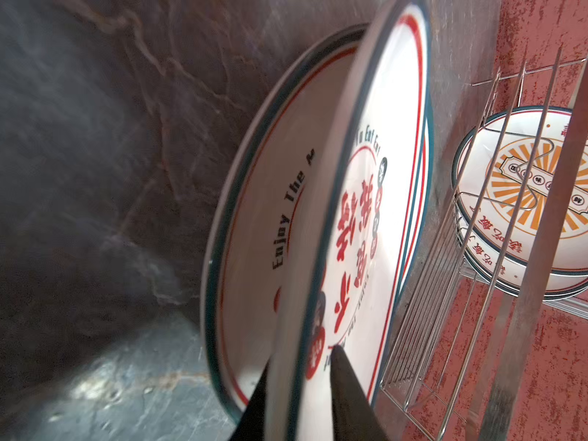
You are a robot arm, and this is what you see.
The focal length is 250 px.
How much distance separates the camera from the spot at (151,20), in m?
Maybe 0.068 meters.

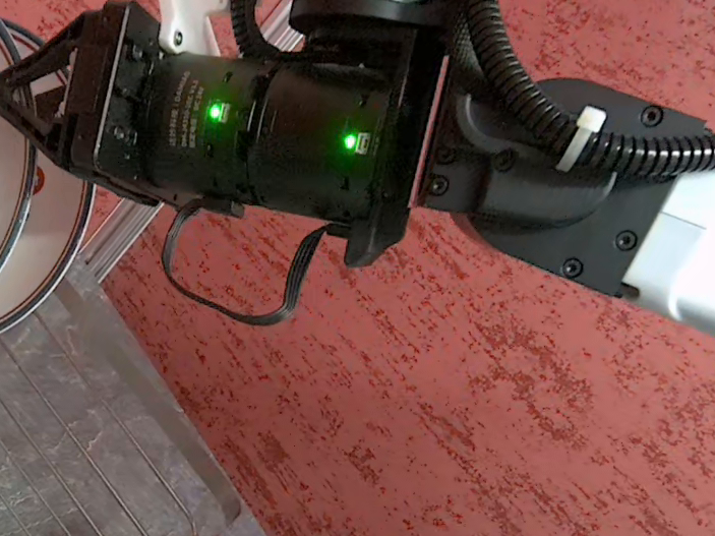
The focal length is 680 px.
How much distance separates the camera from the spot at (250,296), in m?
Maybe 0.822 meters.

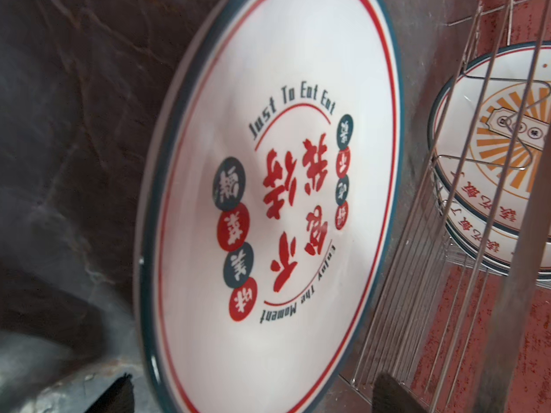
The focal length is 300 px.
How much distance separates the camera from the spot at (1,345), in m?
Maybe 0.073 meters.

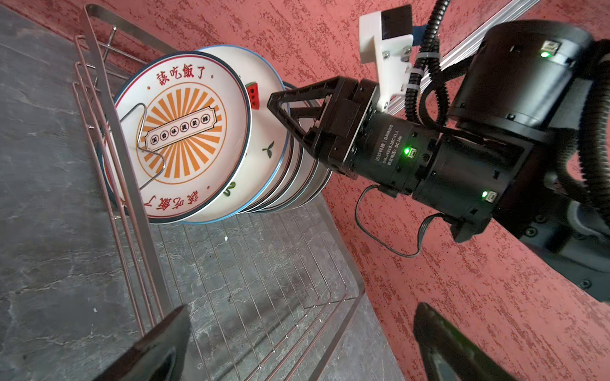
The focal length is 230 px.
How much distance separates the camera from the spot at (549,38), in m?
Maybe 0.134 meters.

